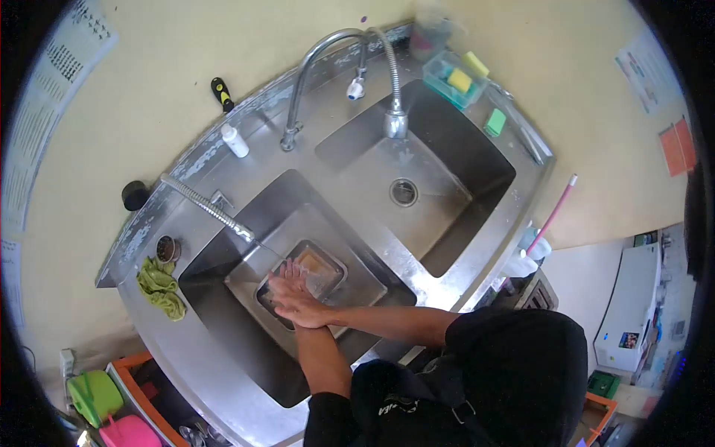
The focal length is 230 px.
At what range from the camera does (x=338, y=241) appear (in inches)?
32.17

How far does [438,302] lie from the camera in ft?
1.641

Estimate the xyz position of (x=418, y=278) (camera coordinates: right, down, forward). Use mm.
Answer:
(155, 134, 515)

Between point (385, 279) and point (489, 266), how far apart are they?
36.4 centimetres

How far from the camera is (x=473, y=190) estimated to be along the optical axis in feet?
2.564

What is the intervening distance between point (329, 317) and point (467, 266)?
0.350m

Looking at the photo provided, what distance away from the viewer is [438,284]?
0.510 meters

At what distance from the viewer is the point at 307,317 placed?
1.399 feet

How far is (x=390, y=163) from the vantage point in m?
0.881

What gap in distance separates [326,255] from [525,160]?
0.779m

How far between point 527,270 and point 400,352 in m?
0.799

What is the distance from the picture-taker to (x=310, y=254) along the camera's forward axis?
80.6 cm

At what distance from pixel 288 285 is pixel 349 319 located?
0.185 m

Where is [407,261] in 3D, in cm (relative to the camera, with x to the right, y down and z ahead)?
(12.7, 9.2, 52.3)

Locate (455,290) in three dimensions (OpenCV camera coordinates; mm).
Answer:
(251, 167, 505)

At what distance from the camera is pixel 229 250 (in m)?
0.709

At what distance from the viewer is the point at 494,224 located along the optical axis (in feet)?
1.770
